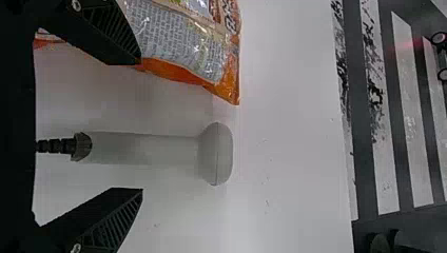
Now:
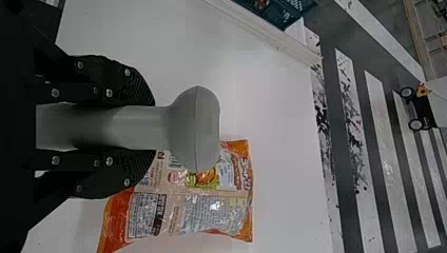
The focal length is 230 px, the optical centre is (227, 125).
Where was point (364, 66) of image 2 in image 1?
[391, 7]
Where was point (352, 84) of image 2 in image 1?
[376, 26]
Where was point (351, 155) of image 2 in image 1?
[370, 103]
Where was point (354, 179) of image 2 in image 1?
[372, 128]
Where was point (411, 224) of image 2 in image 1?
[430, 176]
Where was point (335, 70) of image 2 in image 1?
[357, 8]
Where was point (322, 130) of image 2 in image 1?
[338, 73]
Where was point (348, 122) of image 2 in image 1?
[368, 68]
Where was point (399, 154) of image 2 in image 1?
[423, 106]
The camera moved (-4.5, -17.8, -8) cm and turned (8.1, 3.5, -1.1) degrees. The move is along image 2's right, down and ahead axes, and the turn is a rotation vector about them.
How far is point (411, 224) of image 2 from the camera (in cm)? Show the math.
In image 1: (430, 176)
Lens distortion: small
Corrected for the turn = (430, 176) rotated by (-8.1, -3.5, 1.1) degrees = (413, 212)
Parallax in y = 212 - 224 = -12 px
Pixels from centre = 212 - 125 = 87 px
Depth = (focal length × move down - pixels from centre × move ahead) / parallax = (230 × (-17.8) - 87 × (-8)) / (-12) = (-4094 - (-696)) / (-12) = -3398 / (-12) = 283.2 cm
